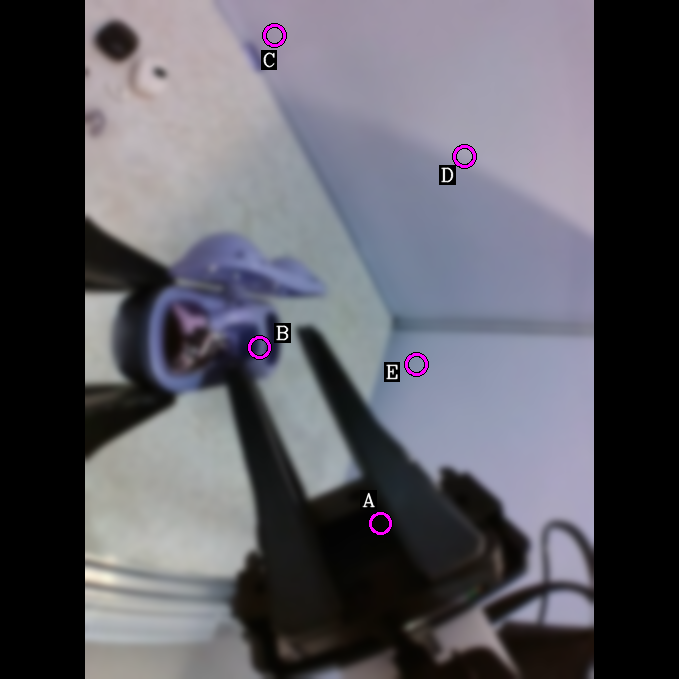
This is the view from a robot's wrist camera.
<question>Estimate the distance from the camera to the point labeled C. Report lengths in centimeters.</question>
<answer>44.8</answer>
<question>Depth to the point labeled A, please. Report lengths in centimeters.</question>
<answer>11.9</answer>
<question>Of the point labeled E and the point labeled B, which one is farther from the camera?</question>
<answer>point labeled E</answer>
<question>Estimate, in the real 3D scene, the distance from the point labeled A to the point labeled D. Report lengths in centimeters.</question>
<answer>61.8</answer>
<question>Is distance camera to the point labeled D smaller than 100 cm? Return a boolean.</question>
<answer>true</answer>
